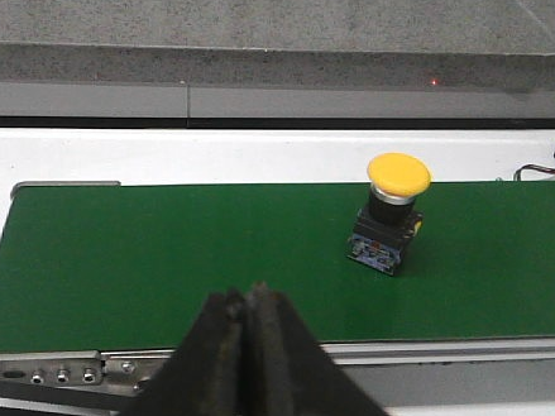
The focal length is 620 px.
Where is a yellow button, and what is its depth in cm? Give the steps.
Location: (398, 175)
Endpoints: (368, 175), (430, 175)
Apparent size = 430 - 368 = 62 px
Physical size ≈ 3.9 cm
Depth = focal length · physical size / apparent size = 620 · 3.9 / 62 = 39.0 cm
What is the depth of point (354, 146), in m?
0.643
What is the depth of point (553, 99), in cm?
66.8
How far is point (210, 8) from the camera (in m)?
0.657
